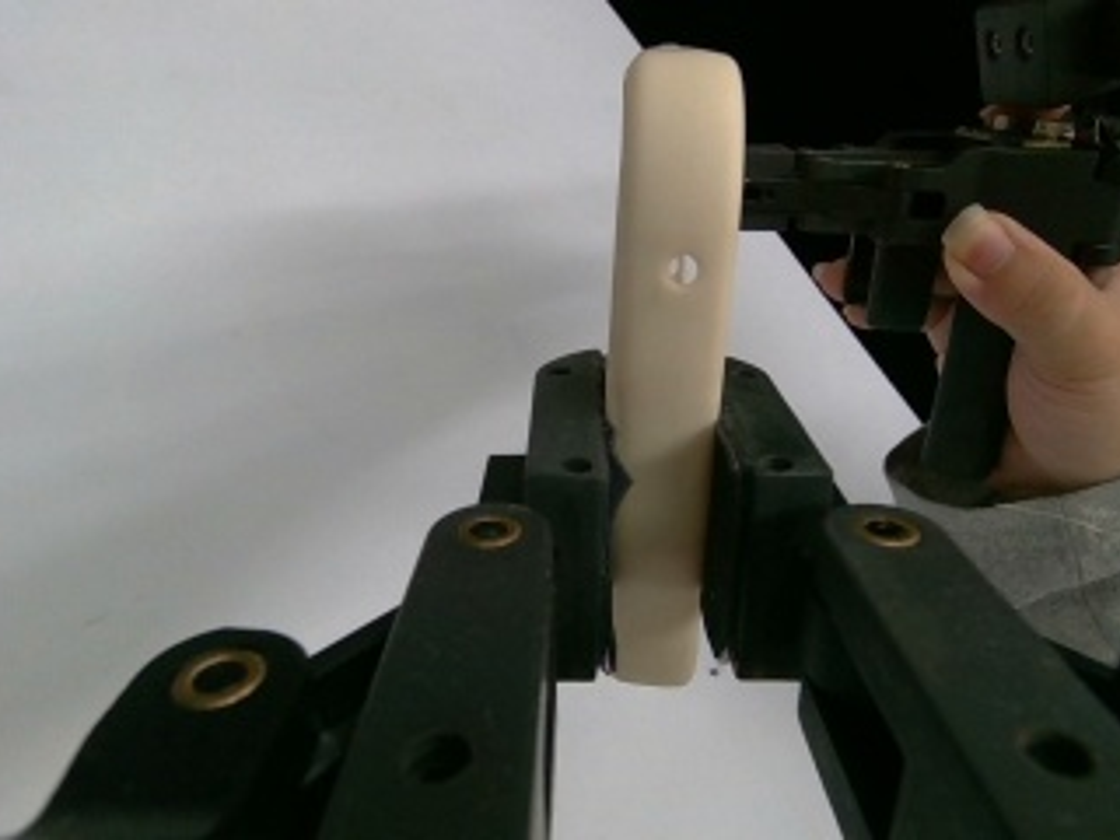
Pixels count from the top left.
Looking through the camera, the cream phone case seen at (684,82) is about 84 mm away.
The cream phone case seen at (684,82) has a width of 14 mm.
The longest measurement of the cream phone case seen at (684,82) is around 81 mm.
